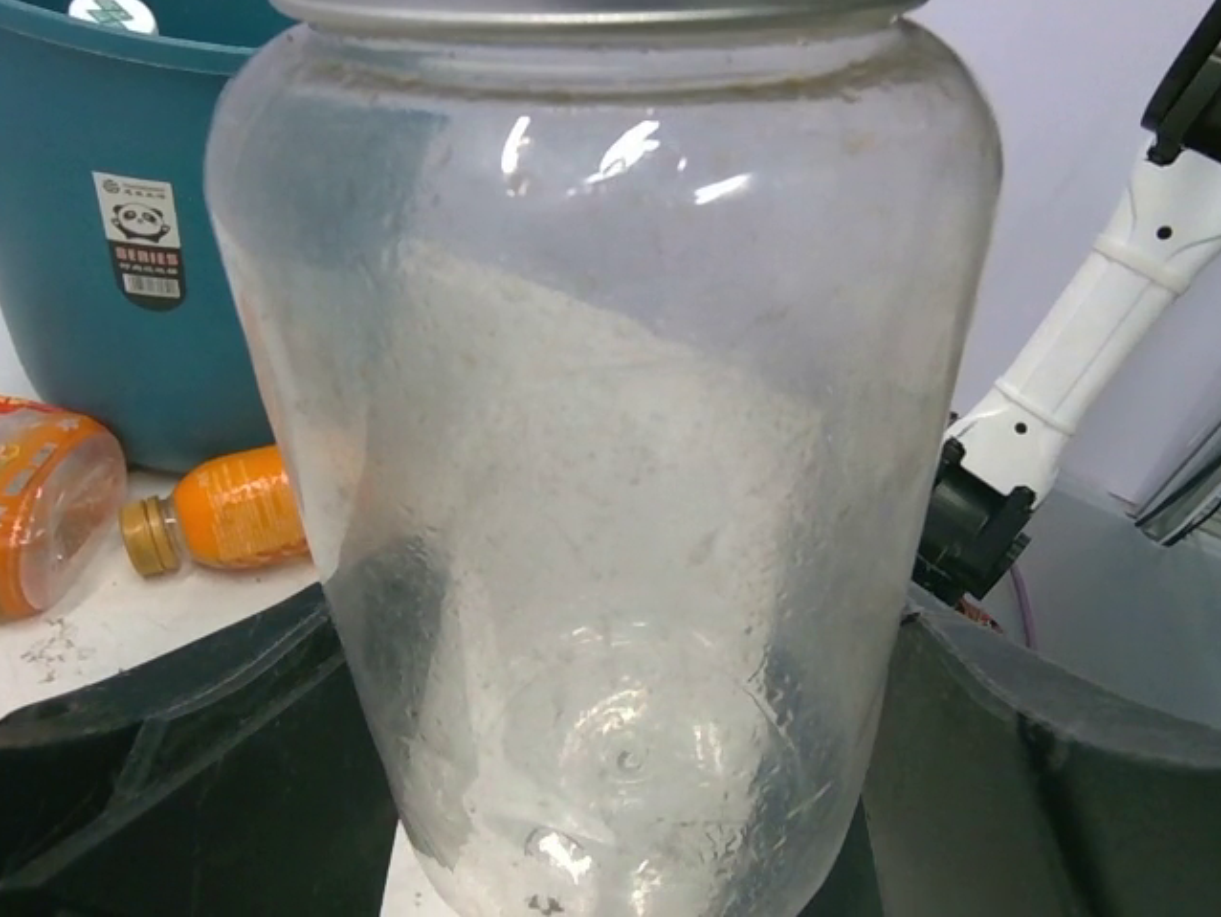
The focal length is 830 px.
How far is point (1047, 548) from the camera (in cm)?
71.3
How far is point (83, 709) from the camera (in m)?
0.07
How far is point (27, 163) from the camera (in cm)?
35.2
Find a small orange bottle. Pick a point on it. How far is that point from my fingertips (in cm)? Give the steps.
Where the fingertips would meet: pixel (630, 562), depth ≈ 14.9 cm
Small orange bottle: pixel (226, 519), depth ≈ 44.0 cm
Ahead = object depth − fingertip depth = 44.0 − 14.9 = 29.1 cm
Right of the fingertips ≈ -22.6 cm
Down from the fingertips ≈ 1.1 cm
Straight-line distance = √(ahead² + right² + down²) = √(29.1² + (-22.6)² + 1.1²) = 36.9 cm
